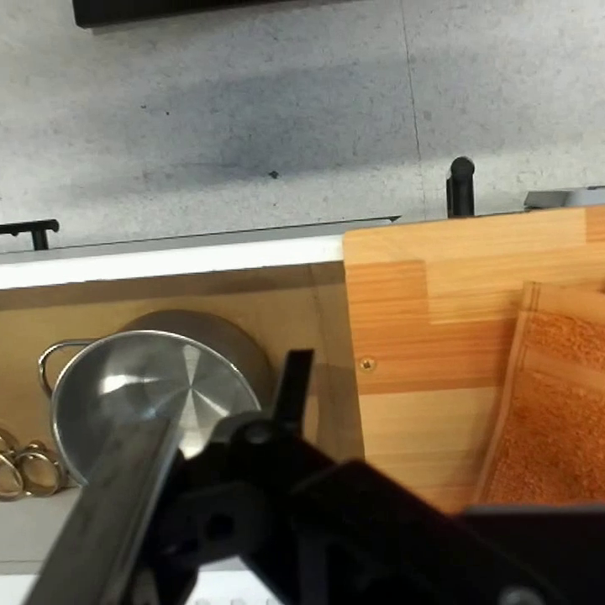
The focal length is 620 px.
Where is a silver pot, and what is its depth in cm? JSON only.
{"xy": [181, 366], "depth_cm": 36.2}
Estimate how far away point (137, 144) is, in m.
0.87
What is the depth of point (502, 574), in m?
0.07
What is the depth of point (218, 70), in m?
0.84
